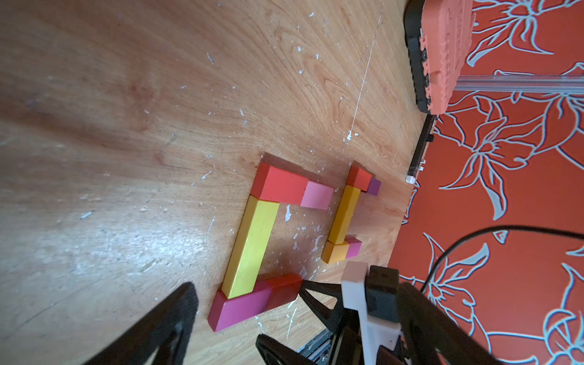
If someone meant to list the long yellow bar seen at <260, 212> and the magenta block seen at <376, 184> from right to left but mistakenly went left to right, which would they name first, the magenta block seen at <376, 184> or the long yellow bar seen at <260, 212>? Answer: The long yellow bar.
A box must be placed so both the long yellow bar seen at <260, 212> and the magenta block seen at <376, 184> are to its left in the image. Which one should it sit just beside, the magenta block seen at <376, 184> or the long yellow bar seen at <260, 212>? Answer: The magenta block.
